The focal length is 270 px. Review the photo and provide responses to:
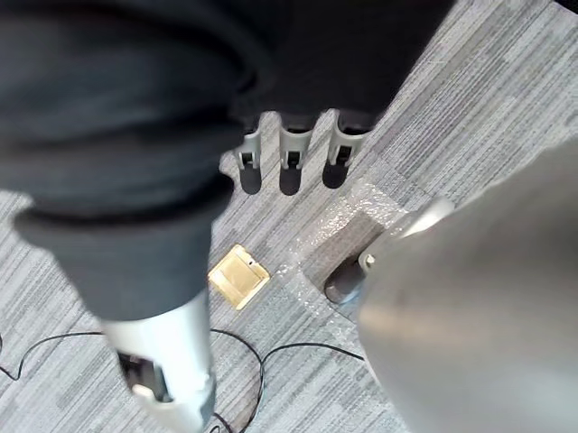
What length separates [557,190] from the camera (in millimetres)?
89

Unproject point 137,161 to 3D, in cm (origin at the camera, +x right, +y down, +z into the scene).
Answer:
(-3.5, -1.6, 6.6)

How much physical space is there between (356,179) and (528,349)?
1.777 ft

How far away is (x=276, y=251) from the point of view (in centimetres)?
60.1

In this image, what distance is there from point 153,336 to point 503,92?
0.741m

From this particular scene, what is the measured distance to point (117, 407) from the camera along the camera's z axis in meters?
0.633

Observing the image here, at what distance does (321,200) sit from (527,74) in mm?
486

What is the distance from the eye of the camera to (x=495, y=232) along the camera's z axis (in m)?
0.113

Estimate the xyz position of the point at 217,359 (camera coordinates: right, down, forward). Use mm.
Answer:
(-142, 295, 603)

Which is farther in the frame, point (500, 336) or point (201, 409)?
point (201, 409)

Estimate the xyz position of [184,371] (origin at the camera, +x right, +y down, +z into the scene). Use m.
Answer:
(-0.037, 0.055, 0.103)

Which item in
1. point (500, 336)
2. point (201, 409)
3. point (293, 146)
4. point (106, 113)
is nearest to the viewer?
point (106, 113)

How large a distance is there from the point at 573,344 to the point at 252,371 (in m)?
0.604

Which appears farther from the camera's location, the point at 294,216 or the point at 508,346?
the point at 294,216

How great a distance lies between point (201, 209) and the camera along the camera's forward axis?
79 millimetres

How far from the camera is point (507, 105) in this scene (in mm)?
547

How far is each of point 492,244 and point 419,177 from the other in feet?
1.684

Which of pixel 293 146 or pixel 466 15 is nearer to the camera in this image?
pixel 293 146

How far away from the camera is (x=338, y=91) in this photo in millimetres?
60

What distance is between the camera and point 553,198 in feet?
0.299

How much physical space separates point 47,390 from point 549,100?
1.312 m

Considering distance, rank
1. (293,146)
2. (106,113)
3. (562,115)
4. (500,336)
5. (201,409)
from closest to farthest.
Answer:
(106,113)
(500,336)
(201,409)
(293,146)
(562,115)

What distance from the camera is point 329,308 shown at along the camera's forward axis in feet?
1.861
